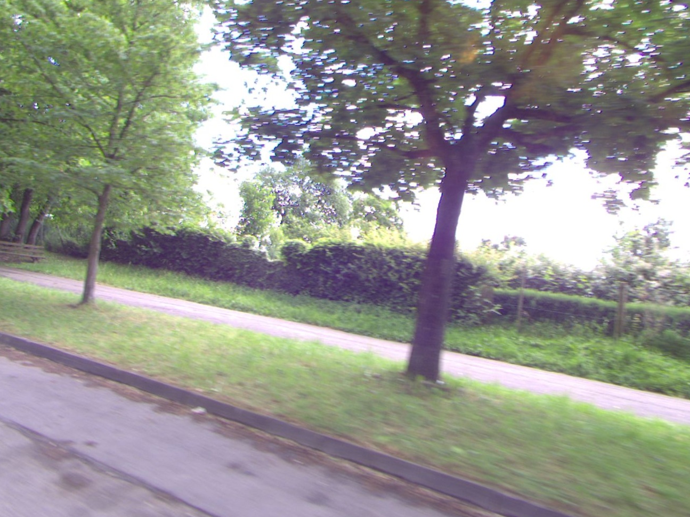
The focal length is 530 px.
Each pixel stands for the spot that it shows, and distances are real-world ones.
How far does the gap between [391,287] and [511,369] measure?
523 centimetres

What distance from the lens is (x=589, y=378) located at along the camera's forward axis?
1097cm

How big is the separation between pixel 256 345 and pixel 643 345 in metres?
8.80

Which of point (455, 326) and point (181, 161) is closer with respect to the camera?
point (181, 161)

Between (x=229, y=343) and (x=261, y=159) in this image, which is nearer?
(x=261, y=159)

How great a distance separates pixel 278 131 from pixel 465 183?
2702 mm

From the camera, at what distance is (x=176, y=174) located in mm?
8360

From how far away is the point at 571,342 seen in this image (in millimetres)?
12181

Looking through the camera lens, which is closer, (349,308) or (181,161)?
(181,161)

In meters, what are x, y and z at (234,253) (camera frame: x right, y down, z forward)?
(-4.03, -0.16, 19.30)

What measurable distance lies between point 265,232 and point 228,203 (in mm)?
2759

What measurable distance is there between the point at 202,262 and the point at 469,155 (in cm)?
1566

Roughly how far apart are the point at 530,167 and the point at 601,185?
2875 mm

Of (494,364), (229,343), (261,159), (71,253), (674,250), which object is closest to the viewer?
(261,159)

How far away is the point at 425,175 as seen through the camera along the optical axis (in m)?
9.77

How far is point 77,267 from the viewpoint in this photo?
22.8 meters

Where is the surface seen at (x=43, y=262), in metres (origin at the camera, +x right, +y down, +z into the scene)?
(-13.45, 0.16, 23.77)

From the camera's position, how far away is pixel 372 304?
15654 millimetres

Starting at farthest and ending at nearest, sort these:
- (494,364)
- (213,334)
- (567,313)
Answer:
(567,313), (494,364), (213,334)

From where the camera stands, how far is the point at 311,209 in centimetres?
3752

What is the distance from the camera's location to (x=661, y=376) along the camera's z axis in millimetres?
10548

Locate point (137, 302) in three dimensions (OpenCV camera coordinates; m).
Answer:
(-5.47, 1.12, 13.97)

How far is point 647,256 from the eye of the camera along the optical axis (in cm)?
1410
